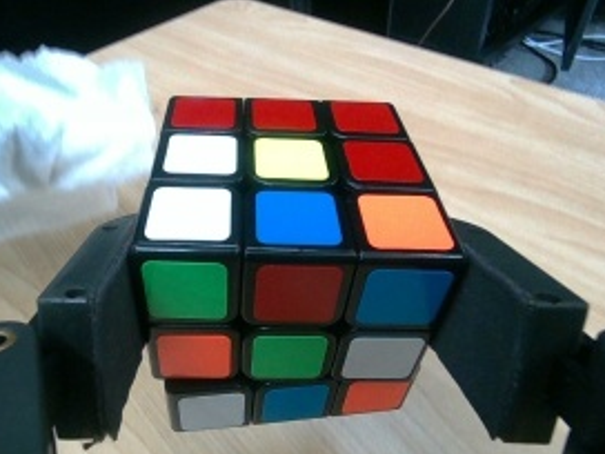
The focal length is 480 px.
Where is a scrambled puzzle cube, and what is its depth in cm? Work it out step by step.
Position in the image: (299, 257)
Endpoints: (132, 268), (453, 238)
Apparent size = sqrt((453 - 132)^2 + (268 - 238)^2) = 322 px
Real size: about 5.0 cm
Depth = focal length * real size / apparent size = 480 * 5.0 / 322 = 7.5 cm
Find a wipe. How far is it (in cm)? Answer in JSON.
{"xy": [56, 127], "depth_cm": 13.9}
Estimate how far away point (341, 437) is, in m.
0.18
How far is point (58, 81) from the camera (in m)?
0.14
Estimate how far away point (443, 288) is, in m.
0.08
